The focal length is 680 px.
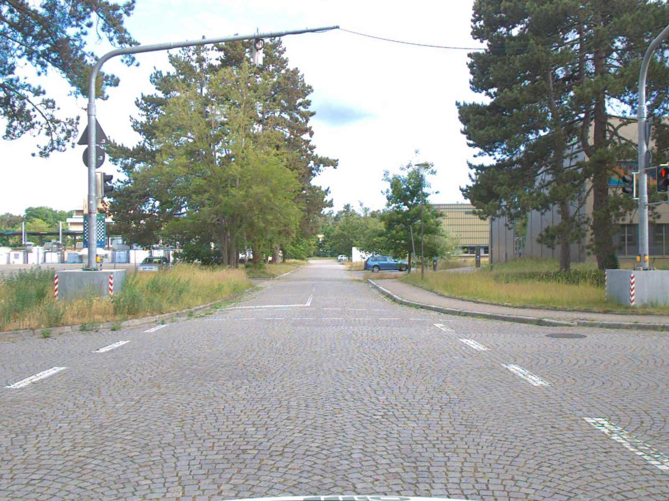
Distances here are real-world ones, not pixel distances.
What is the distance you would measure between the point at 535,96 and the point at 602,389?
84.2 feet

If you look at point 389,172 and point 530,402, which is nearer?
point 530,402

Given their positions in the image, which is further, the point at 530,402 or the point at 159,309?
the point at 159,309

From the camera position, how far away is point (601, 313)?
55.2 ft

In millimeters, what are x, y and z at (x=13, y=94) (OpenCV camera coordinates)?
(-10679, -4951, 22202)

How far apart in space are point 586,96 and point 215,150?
2791 cm

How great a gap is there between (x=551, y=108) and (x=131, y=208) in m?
31.4

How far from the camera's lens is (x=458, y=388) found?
293 inches

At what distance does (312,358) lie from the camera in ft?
31.7

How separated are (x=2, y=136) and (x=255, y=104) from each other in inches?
1089

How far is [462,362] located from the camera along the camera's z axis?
9.28 m

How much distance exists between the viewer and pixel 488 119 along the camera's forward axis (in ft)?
109

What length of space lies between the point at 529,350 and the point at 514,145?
70.8ft

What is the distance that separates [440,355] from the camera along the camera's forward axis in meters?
9.96

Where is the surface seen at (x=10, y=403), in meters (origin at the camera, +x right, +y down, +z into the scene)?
(-3.38, 1.52, 6.98)

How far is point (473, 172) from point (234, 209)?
676 inches

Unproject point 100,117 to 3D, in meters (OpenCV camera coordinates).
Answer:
(-6.15, -3.33, 17.66)

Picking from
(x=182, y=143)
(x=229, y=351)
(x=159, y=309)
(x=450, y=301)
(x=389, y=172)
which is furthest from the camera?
(x=182, y=143)

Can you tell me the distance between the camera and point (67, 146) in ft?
77.2

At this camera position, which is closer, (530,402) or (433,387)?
(530,402)

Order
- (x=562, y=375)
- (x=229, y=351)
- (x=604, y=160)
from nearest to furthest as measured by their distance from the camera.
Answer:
1. (x=562, y=375)
2. (x=229, y=351)
3. (x=604, y=160)

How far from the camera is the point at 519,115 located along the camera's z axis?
30082 millimetres

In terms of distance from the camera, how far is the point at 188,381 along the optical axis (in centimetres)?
805
